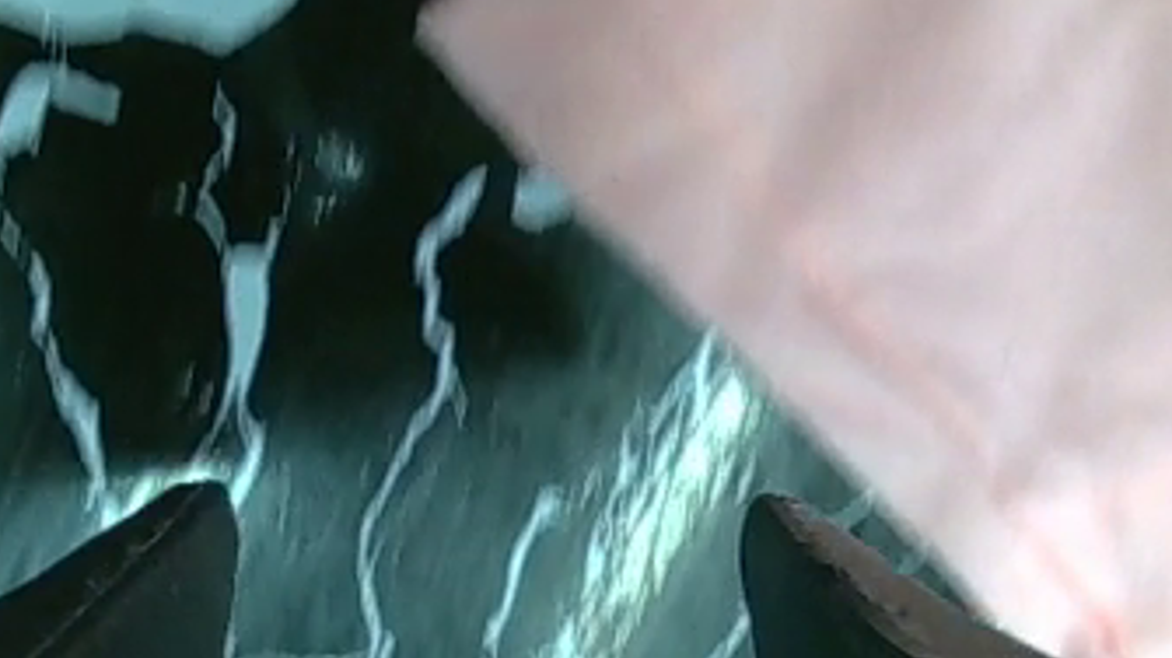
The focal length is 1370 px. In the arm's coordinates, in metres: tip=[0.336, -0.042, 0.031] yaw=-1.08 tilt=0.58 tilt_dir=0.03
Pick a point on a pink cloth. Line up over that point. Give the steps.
Pink cloth: pixel (1072, 26)
Spot straight below the gripper: (438, 455)
Offset right in the picture ≈ 0.082 m
Offset up in the picture ≈ 0.051 m
Picture right, in the arm's axes = (cos(yaw), sin(yaw)) = (cos(-1.08), sin(-1.08)) = (0.471, -0.882)
Picture up, in the arm's axes = (-sin(yaw), cos(yaw)) = (0.882, 0.471)
Move = offset right · picture right + offset up · picture up = 0.082 · (0.471, -0.882) + 0.051 · (0.882, 0.471) = (0.084, -0.048) m
New position = tip + move = (0.336, -0.042) + (0.084, -0.048) = (0.420, -0.090) m
Length of the move = √(0.084² + (-0.048)²) = 0.097 m
Lined up before moving (within 0.02 m)? 0.097 ≥ 0.02, so no
